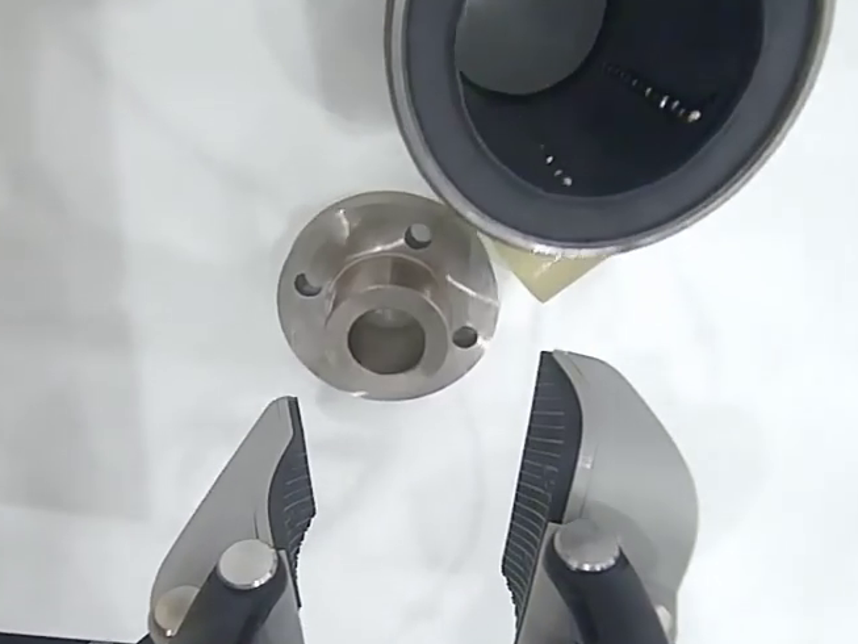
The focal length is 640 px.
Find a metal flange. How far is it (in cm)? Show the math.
Pixel: (390, 293)
Edges: (277, 297), (497, 297)
Size in pixels = 497 − 277 = 220 px
True size ≈ 5.5 cm
Distance from the camera = focal length × true size ÷ size in pixels = 640 × 5.5 ÷ 220 = 16.0 cm
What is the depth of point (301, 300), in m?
0.158
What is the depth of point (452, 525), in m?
0.220
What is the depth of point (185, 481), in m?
0.207
